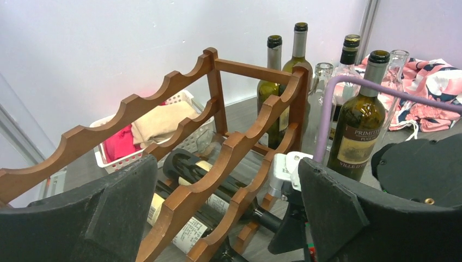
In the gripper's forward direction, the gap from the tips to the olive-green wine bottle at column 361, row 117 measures 19.4 cm.
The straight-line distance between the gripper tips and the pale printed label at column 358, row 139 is 35.1 cm.
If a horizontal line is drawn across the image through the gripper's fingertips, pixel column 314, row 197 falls below it.
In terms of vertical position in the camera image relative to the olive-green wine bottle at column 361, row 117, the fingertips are further down.
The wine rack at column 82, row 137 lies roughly 27.3 cm from the fingertips.
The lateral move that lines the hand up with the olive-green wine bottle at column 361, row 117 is 22.5 cm to the right.
